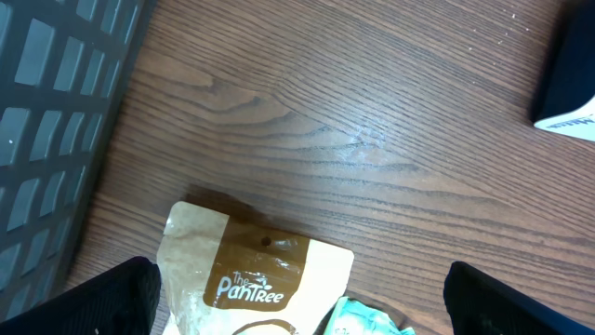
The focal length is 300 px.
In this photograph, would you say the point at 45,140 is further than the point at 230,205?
No

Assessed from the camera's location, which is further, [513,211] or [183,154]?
[513,211]

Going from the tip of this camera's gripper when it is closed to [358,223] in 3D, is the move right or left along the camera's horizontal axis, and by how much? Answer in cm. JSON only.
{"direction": "right", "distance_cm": 5.3}

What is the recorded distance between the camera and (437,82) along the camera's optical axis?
0.254 m

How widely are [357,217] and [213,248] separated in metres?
0.122

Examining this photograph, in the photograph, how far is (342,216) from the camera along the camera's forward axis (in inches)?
10.27

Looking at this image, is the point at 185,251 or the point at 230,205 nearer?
the point at 185,251

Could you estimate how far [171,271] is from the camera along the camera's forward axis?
22.4 centimetres

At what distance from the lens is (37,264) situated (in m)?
0.181

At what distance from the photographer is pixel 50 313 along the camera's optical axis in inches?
2.38

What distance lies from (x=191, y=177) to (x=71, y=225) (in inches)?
3.41

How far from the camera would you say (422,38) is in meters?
0.250

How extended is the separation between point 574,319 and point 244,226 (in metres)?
0.324

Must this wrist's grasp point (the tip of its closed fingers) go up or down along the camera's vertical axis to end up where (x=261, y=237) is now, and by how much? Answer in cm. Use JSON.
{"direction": "down", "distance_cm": 2.1}

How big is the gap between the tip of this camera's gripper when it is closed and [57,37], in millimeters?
146

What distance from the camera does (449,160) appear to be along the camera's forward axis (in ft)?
0.859

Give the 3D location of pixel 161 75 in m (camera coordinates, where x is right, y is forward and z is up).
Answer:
(-0.109, 0.240, 0.073)

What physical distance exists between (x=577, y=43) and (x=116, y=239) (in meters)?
0.404

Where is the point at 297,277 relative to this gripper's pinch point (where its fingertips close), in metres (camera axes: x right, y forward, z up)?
(0.000, 0.143, -0.053)

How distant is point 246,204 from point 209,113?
0.080 meters

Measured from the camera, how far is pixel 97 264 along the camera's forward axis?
252 mm

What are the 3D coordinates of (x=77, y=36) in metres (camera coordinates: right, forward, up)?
(-0.108, 0.146, 0.064)

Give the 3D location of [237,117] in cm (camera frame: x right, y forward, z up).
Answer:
(-5.0, 24.7, 4.1)

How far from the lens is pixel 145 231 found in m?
0.251

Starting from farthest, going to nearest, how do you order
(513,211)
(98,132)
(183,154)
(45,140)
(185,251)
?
(513,211) → (183,154) → (185,251) → (98,132) → (45,140)

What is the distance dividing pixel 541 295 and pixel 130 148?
15.38 inches

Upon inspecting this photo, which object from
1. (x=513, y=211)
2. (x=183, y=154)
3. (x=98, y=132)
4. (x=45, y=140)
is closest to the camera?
(x=45, y=140)
